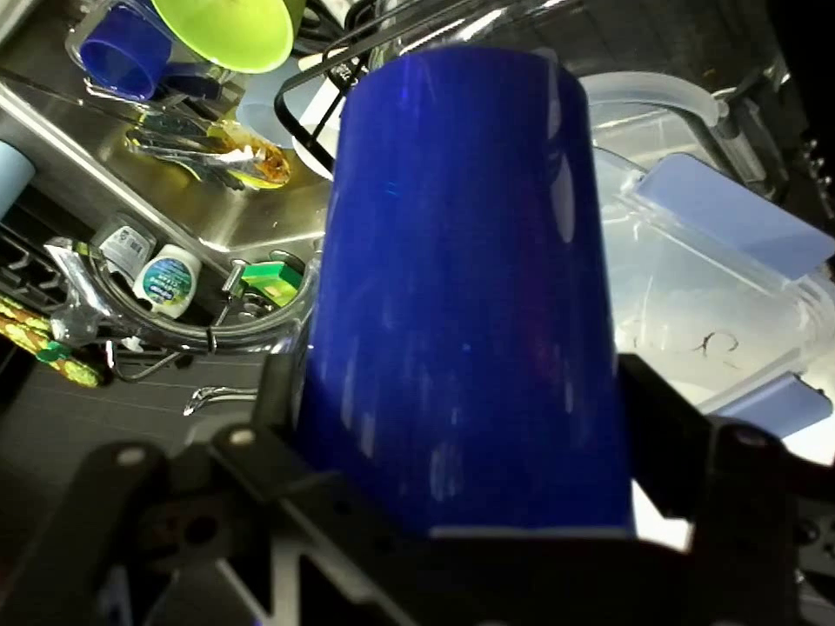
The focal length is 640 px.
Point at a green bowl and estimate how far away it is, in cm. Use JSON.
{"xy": [238, 31], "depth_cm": 58.8}
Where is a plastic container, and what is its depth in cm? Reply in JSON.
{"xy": [725, 301], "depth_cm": 28.9}
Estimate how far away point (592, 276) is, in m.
0.134
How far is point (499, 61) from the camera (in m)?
0.145
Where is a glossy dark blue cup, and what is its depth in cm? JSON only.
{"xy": [462, 411], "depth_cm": 11.7}
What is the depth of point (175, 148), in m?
0.781
